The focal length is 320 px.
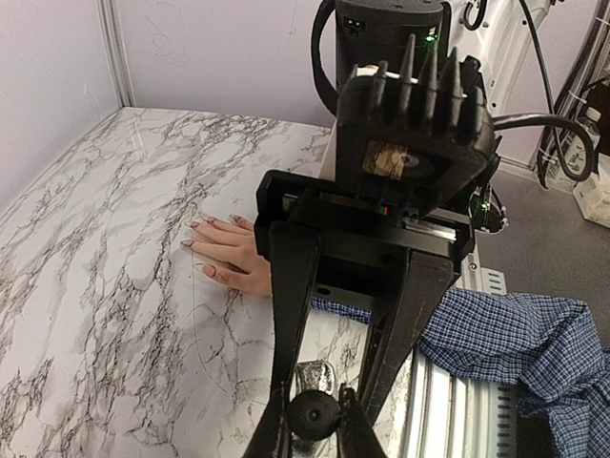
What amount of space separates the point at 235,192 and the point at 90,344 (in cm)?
29.1

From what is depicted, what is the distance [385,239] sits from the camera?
4.93 inches

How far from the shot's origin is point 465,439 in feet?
0.82

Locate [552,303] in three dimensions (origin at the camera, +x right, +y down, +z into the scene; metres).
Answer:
(0.298, 0.084, 0.315)

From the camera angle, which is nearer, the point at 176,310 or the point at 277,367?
the point at 277,367

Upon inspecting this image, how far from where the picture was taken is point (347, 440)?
64 millimetres

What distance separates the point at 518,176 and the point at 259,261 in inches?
21.67

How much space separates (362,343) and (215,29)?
0.63m

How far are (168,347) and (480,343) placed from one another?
31.8 cm

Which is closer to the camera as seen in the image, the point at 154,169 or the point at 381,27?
the point at 381,27

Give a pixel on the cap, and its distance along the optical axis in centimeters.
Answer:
(315, 413), 7.7 centimeters

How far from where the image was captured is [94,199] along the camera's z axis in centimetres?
44.2

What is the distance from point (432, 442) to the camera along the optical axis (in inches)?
9.87

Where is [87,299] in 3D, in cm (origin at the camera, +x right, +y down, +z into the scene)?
(-27.5, 7.8, 32.6)

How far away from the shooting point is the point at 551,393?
0.701 feet

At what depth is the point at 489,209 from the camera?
47.7cm

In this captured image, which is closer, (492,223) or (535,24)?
(535,24)

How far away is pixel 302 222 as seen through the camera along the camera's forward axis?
0.13 m
